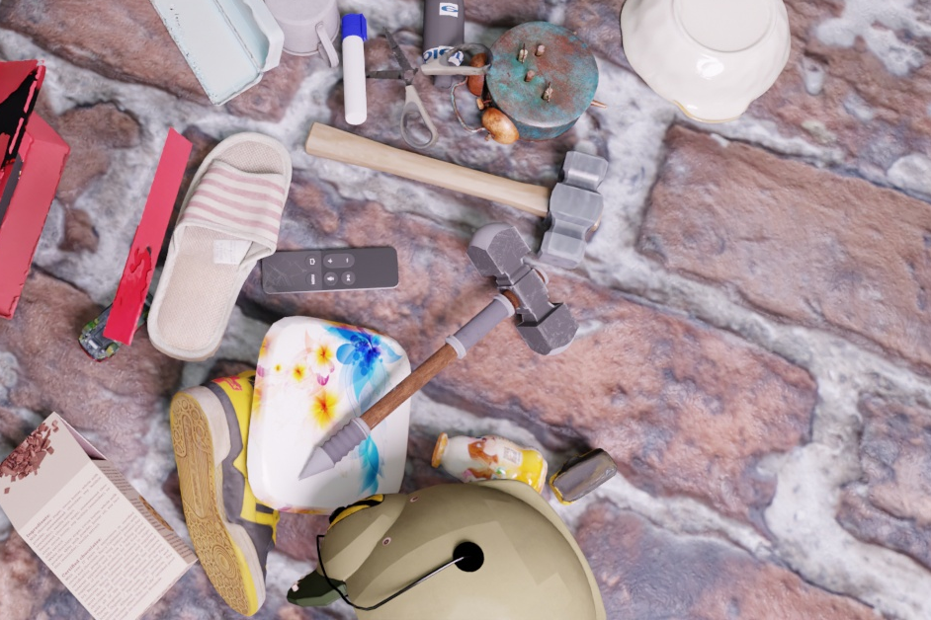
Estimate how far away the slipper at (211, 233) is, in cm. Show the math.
Opposite edges: (257, 132), (184, 361)
Actual size across the view: about 25.2 cm
Size in pixels = sqrt((257 - 184)^2 + (361 - 132)^2) = 240 px
Focal length: about 910 px
Depth = focal length * actual size / size in pixels = 910 * 25.2 / 240 = 95.5 cm
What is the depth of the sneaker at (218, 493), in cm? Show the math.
Opposite edges: (208, 381), (249, 615)
Actual size across the view: about 23.5 cm
Size in pixels = sqrt((249 - 208)^2 + (615 - 381)^2) = 238 px
Depth = focal length * actual size / size in pixels = 910 * 23.5 / 238 = 89.9 cm
